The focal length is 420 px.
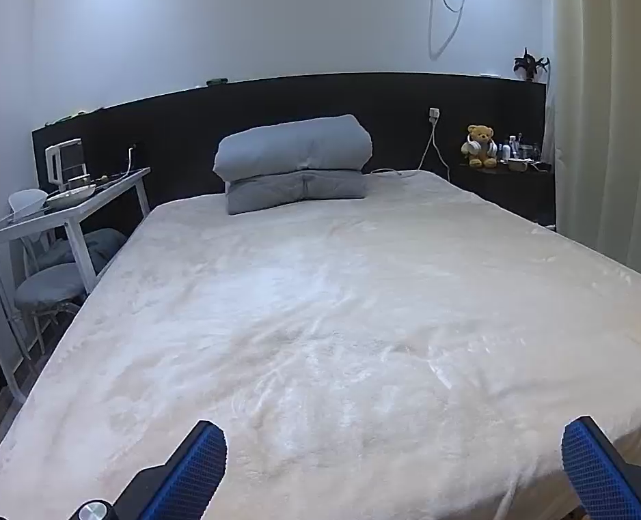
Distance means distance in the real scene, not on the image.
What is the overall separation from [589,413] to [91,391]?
31.84 inches

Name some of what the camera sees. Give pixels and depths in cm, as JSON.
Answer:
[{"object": "cream bed", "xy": [340, 317], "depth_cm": 78.8}, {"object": "teddy bear", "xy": [481, 145], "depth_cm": 221.4}, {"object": "white table", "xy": [76, 246], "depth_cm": 122.5}]

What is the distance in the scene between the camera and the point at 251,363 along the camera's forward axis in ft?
2.255

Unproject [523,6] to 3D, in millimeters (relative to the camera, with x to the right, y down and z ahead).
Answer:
(1179, -1671, 2109)

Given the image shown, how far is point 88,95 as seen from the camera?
76.54 inches

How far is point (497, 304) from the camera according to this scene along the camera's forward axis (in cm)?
79.1

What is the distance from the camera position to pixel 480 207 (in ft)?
4.831

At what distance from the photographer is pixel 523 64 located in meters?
2.220

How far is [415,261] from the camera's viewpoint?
3.446ft

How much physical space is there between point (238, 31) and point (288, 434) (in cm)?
209.4

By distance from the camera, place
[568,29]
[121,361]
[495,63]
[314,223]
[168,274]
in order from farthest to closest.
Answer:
[495,63] → [568,29] → [314,223] → [168,274] → [121,361]

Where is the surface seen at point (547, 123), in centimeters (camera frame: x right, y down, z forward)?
(136.1, -89.9, 226.0)

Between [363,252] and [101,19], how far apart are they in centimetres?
201.9

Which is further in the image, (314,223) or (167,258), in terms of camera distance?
(314,223)

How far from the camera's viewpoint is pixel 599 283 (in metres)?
0.822

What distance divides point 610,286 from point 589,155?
137.4cm

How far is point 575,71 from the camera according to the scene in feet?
5.812

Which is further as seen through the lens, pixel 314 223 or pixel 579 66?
pixel 579 66
